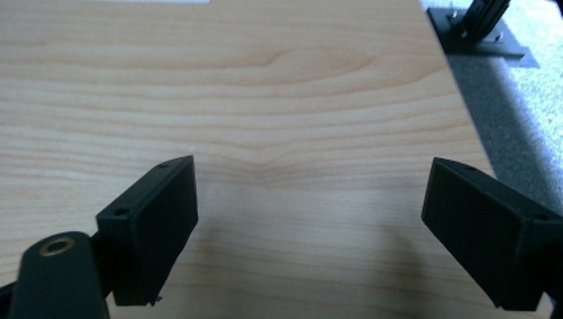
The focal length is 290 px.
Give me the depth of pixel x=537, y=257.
Close to 2.5 inches.
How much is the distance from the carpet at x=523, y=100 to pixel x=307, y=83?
40.4 inches or so.
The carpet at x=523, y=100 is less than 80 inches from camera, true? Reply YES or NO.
YES
